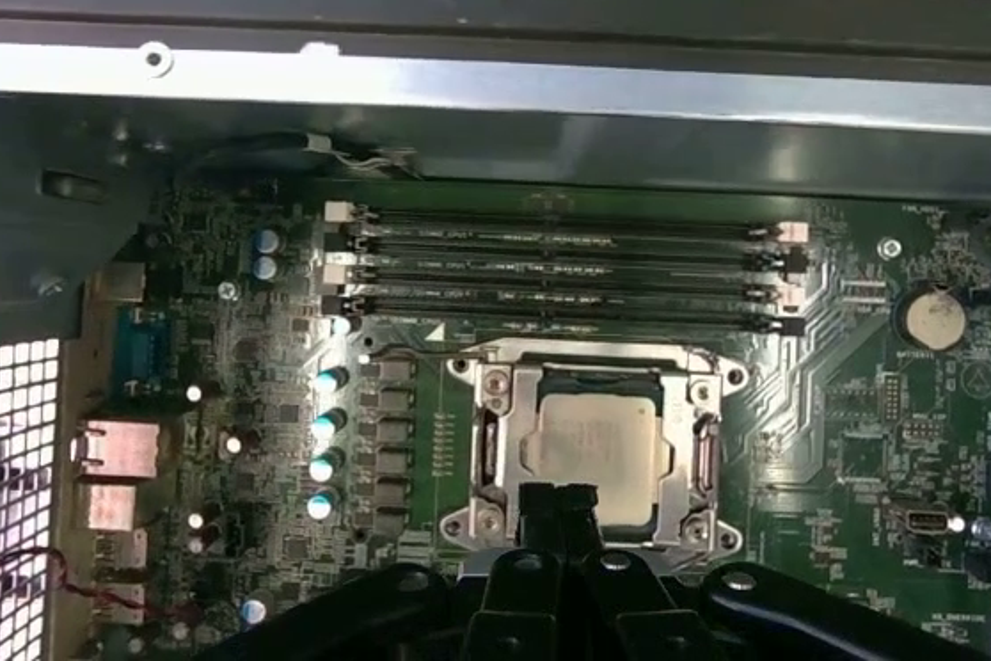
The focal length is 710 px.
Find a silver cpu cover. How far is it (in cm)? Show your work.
Pixel: (622, 420)
Edges: (473, 446), (717, 457)
Apparent size = sqrt((717 - 473)^2 + (457 - 446)^2) = 244 px
Physical size ≈ 8.2 cm
Depth = focal length * physical size / apparent size = 710 * 8.2 / 244 = 23.9 cm
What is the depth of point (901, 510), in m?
0.24
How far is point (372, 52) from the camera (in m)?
0.10
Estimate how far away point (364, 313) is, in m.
0.24
